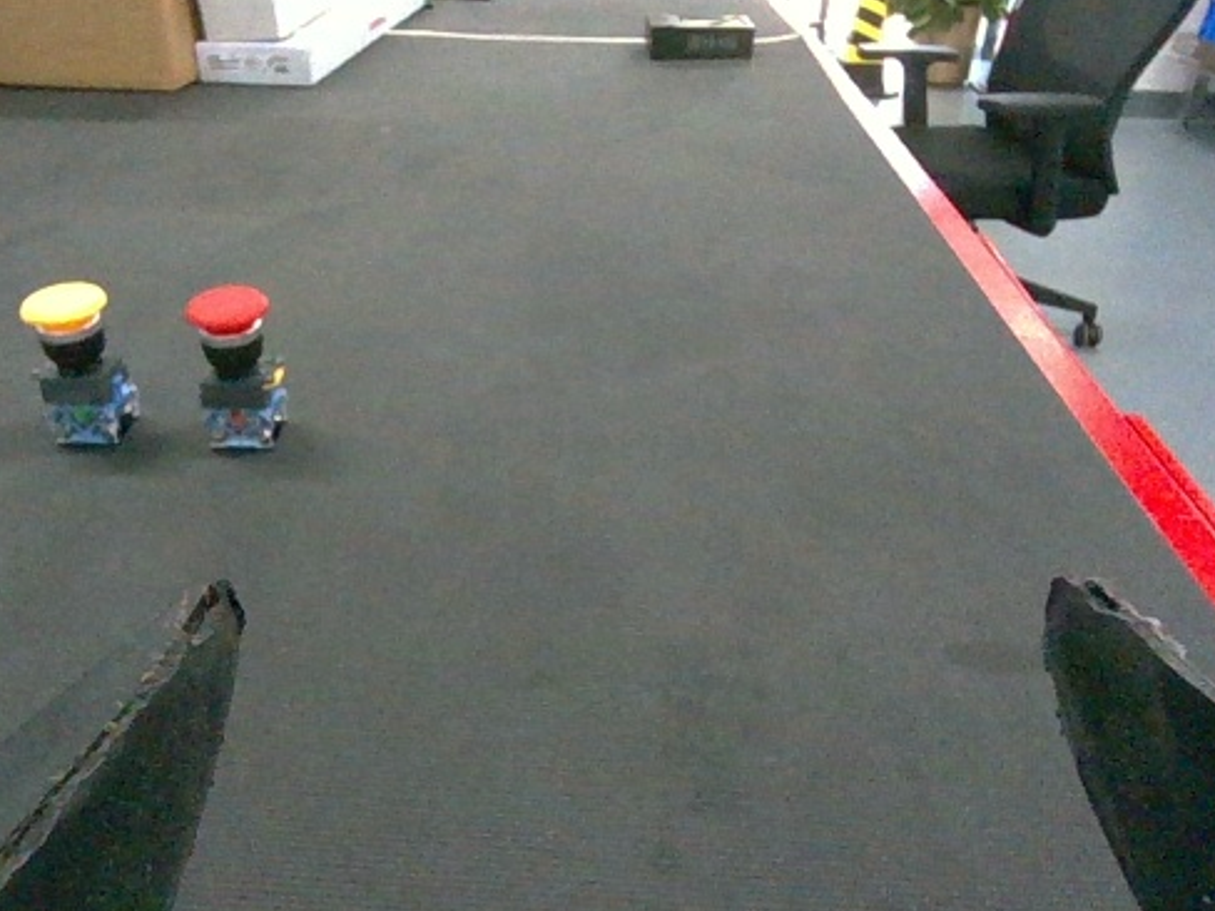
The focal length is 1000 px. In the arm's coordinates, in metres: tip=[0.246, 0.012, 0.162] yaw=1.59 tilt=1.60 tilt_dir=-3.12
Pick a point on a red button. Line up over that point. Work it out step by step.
Red button: pixel (222, 309)
Where the gripper would land: below the picture
Offset right in the picture ≈ -0.169 m
Offset up in the picture ≈ 0.357 m
Picture right, in the arm's axes = (cos(yaw), sin(yaw)) = (cos(1.59), sin(1.59)) = (-0.019, 1.000)
Picture up, in the arm's axes = (-sin(yaw), cos(yaw)) = (-1.000, -0.019)
Move = offset right × picture right + offset up × picture up = -0.169 × (-0.019, 1.000) + 0.357 × (-1.000, -0.019) = (-0.354, -0.176) m
Target = tip + move = (0.246, 0.012) + (-0.354, -0.176) = (-0.108, -0.164) m
Length of the move = √((-0.354)² + (-0.176)²) = 0.395 m
Already lined up (within 0.02 m)? 0.395 ≥ 0.02, so no
